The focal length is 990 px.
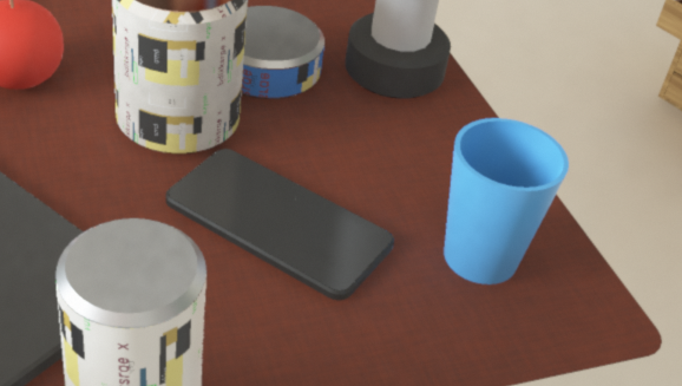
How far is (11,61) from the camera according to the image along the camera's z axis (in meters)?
0.68

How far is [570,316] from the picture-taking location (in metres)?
0.61

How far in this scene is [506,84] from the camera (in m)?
2.35

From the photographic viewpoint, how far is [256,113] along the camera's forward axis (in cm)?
72.8

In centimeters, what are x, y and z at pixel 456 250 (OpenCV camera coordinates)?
(7.1, 3.6, 61.8)

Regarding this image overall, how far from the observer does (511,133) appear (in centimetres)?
61.3

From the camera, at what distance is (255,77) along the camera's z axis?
0.72 metres

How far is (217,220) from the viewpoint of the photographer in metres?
0.63

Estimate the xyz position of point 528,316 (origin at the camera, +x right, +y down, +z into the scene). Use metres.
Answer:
(0.113, 0.075, 0.609)

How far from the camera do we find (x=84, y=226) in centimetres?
61.9

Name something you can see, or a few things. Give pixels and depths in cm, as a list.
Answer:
- can [280,53]: 72.8 cm

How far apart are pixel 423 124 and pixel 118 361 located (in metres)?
0.37

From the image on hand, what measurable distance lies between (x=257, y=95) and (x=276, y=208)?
12.7cm
